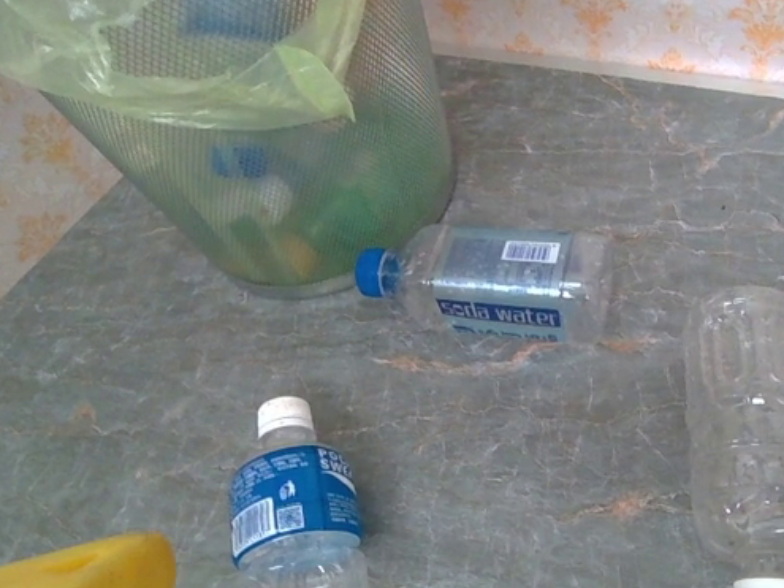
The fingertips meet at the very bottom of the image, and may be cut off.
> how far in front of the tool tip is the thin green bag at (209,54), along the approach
Looking down the gripper's axis, the fingertips are behind the thin green bag at (209,54) by 224 mm.
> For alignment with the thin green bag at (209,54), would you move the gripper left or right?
In the photo, the thin green bag at (209,54) is found to the left of the gripper.
